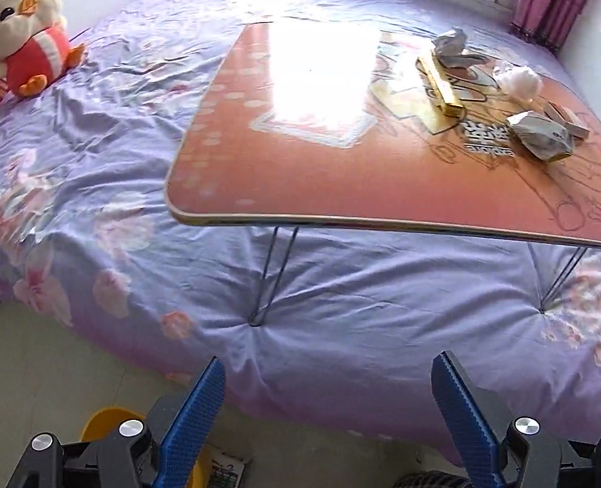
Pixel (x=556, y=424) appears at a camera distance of 33.3 cm.
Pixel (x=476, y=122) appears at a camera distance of 28.1 cm.
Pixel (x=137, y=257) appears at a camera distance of 45.3 cm.
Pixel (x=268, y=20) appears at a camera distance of 103.9 cm.
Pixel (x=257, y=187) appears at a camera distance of 21.1 cm.
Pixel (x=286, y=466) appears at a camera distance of 71.1 cm.
